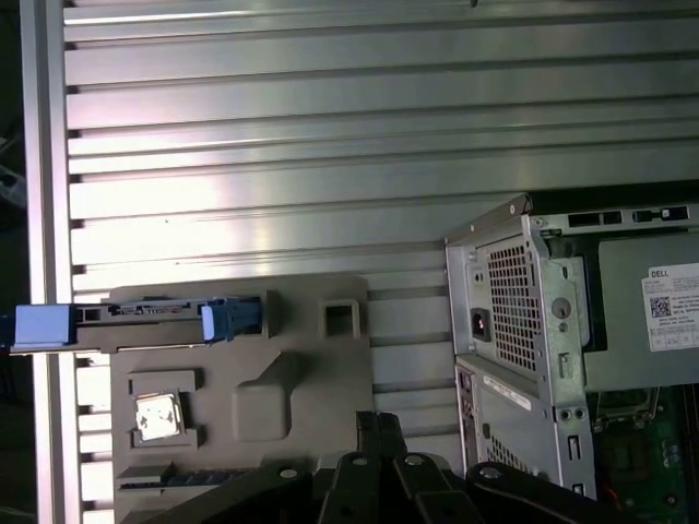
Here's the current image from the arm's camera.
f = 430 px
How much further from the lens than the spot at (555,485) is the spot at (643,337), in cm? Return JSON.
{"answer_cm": 11.6}
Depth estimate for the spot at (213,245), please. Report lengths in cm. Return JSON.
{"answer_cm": 37.3}
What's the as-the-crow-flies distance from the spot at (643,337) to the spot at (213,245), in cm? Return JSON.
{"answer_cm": 31.4}
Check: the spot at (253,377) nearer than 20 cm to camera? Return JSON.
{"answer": false}
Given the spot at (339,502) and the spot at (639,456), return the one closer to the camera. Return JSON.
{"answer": "spot at (339,502)"}
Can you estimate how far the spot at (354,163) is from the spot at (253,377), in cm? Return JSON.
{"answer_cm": 20.2}
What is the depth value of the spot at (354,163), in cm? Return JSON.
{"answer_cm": 37.9}
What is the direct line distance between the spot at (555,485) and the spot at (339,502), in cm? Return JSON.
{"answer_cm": 5.2}
